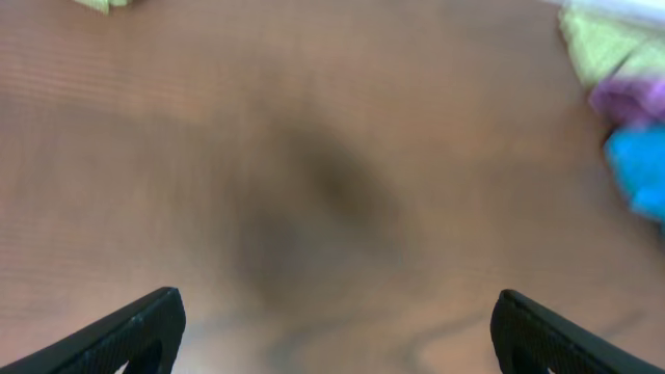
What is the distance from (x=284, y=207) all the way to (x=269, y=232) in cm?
2.8

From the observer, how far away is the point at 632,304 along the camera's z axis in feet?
1.215

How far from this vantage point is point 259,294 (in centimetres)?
28.6

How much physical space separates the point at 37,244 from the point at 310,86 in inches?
11.25

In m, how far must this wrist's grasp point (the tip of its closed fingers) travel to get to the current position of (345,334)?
0.216

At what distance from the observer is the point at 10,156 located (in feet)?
0.923

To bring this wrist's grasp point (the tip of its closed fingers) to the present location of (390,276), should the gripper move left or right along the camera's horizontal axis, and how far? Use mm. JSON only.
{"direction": "right", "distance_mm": 52}

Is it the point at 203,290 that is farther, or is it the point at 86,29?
the point at 86,29

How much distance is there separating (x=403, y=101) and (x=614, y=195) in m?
0.301

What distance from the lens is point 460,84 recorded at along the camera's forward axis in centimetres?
44.2

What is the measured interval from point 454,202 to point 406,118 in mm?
111

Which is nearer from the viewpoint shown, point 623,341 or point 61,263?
point 61,263

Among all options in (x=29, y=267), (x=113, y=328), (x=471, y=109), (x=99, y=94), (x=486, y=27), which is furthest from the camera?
(x=486, y=27)

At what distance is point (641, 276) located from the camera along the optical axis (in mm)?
389

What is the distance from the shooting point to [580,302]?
0.356 meters

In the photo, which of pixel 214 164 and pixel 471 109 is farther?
pixel 471 109

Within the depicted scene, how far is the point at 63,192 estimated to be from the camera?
0.918ft

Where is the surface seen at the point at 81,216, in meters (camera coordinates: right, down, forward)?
(-0.210, 0.024, 0.276)

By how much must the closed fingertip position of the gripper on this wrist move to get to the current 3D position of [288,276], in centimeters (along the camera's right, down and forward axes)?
(-4.1, 4.5, 20.2)

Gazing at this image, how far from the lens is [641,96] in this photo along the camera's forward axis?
1.395 feet

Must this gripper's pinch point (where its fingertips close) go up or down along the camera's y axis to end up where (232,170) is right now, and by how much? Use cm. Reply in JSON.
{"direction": "up", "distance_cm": 5.0}

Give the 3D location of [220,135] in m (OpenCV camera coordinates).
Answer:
(-0.114, -0.052, 0.334)

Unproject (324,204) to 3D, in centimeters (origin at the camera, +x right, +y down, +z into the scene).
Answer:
(-1.1, 1.6, 33.1)

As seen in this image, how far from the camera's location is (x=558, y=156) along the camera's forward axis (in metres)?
0.433

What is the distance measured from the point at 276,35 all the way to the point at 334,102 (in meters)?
0.110

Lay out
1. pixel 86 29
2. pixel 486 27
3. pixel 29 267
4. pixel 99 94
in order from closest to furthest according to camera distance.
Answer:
1. pixel 29 267
2. pixel 99 94
3. pixel 86 29
4. pixel 486 27

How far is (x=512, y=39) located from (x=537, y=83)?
0.081m
